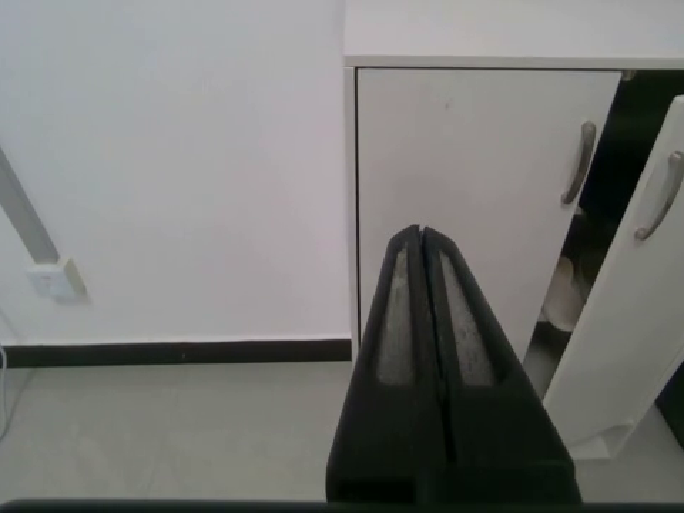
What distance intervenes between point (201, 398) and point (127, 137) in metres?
0.56

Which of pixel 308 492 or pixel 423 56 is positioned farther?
pixel 308 492

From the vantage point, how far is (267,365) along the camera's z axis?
108.8 centimetres

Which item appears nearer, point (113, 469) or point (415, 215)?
point (415, 215)

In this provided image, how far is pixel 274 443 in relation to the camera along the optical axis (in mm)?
955

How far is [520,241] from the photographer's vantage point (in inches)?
20.92

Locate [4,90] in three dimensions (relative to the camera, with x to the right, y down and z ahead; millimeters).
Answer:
(-486, -240, 723)

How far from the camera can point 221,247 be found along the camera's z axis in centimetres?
90.1

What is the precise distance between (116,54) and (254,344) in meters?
0.62

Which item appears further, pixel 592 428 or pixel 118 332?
pixel 118 332

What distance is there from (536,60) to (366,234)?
0.24 m

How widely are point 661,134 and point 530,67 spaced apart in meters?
0.17

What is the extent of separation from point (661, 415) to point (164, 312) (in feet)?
3.56

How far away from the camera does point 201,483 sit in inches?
35.73

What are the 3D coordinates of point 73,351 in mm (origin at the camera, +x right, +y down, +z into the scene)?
(-591, 210, 1081)

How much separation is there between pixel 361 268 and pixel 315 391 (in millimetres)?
567

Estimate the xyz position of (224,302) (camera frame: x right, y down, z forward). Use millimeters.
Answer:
(-243, 97, 994)

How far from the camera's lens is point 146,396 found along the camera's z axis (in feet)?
3.44

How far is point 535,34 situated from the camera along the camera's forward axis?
17.83 inches

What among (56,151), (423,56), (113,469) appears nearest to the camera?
(423,56)

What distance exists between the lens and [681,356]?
0.67 meters

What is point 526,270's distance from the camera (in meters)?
0.56

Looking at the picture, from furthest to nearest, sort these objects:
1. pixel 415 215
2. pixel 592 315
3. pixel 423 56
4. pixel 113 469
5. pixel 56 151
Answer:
pixel 113 469 → pixel 56 151 → pixel 592 315 → pixel 415 215 → pixel 423 56
